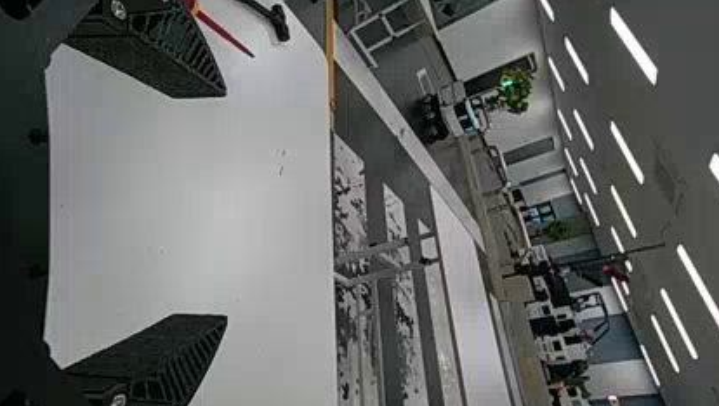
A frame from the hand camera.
Query: Camera-to-point x=389, y=219 range?
Result: ~3.02m.
Query: Compute the depth of point x=612, y=96 in camera coordinates.
Result: ~5.99m.
Query: what is distance of point x=39, y=163 to the camera
Result: ~0.08m.
Query: quick check: point x=704, y=373 or point x=268, y=295 closer to cam?
Result: Point x=268, y=295.
Query: the camera and point x=527, y=354 more than 10m apart?
Result: No.
Query: What is the depth value of point x=202, y=150?
Result: ~0.47m.
Query: Could you tell me how far apart point x=268, y=295 and point x=612, y=96 really are?
Result: ~7.17m.
Query: Can you measure point x=527, y=354 to point x=202, y=150?
Result: ~6.84m.
